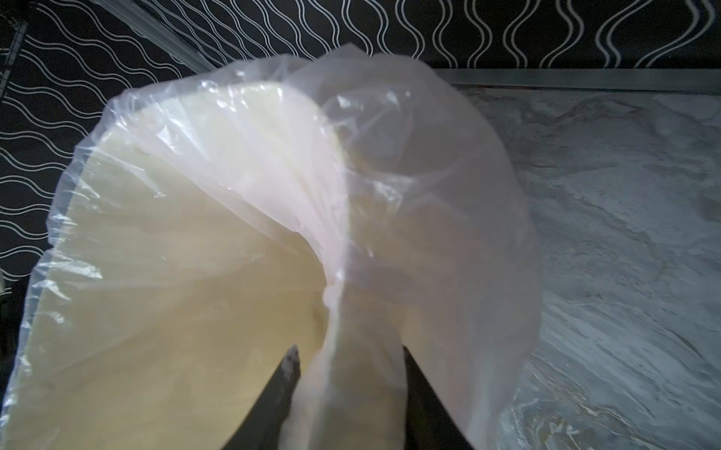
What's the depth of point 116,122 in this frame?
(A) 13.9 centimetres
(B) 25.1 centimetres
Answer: A
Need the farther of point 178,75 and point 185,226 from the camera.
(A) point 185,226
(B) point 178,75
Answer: B
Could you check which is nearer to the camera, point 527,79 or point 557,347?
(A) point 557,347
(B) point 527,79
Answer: A
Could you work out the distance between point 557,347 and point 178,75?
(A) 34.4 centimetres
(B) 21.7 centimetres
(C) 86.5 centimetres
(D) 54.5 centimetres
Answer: C
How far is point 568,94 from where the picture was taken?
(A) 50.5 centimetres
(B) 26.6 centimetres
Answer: B
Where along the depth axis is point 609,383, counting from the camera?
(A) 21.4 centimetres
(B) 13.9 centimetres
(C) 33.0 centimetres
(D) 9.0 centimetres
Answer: A
